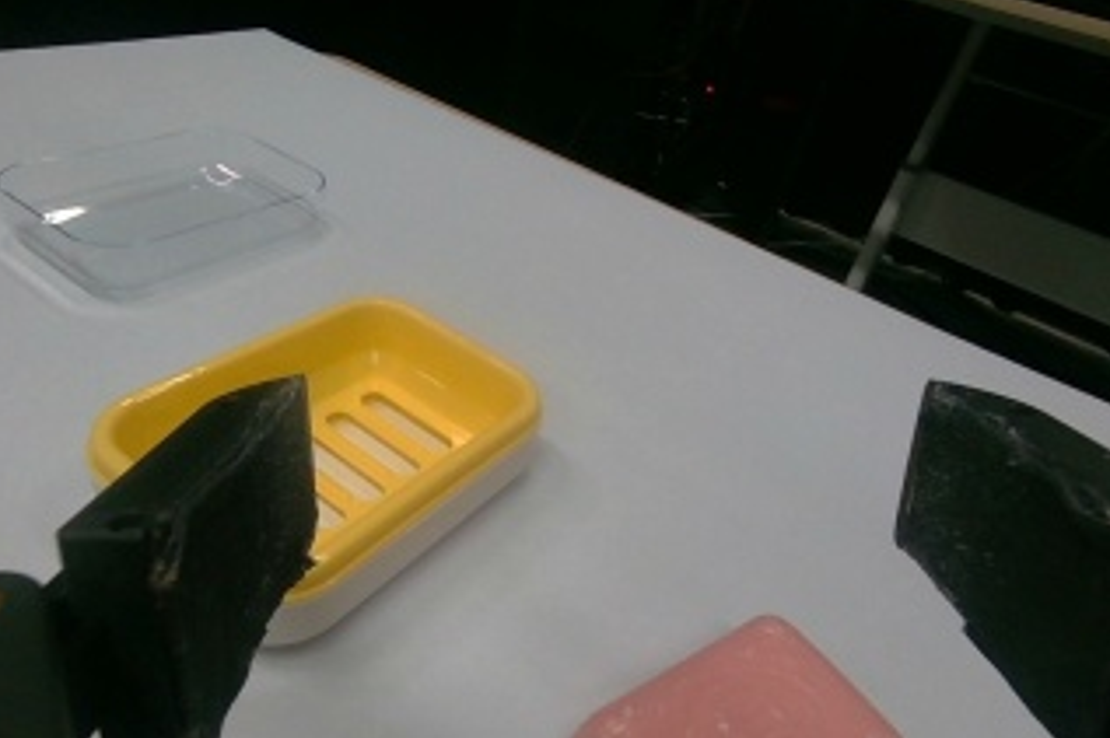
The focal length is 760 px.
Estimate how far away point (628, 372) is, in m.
0.359
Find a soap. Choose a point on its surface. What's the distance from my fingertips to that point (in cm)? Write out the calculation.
Where the fingertips would meet: pixel (590, 446), depth ≈ 11.2 cm
Soap: pixel (737, 736), depth ≈ 18.7 cm
Forward = object depth − fingertip depth = 18.7 − 11.2 = 7.5 cm
Right of the fingertips ≈ 4.2 cm
Down from the fingertips ≈ 7.7 cm
Total distance = √(forward² + right² + down²) = √(7.5² + 4.2² + 7.7²) = 11.5 cm
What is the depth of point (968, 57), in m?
1.421
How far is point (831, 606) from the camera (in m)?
0.265
